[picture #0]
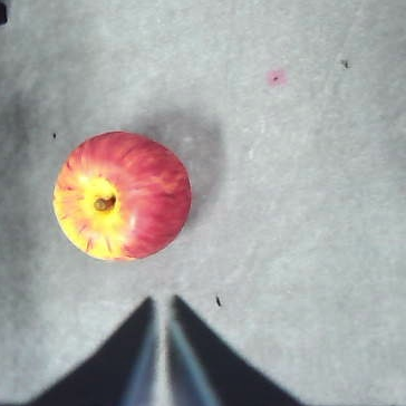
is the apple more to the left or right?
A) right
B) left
B) left
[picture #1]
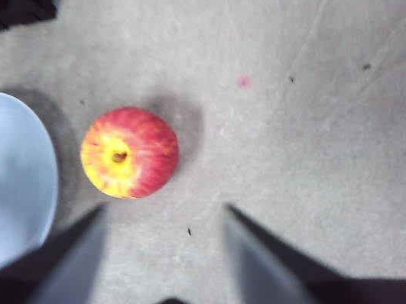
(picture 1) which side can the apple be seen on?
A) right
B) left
B) left
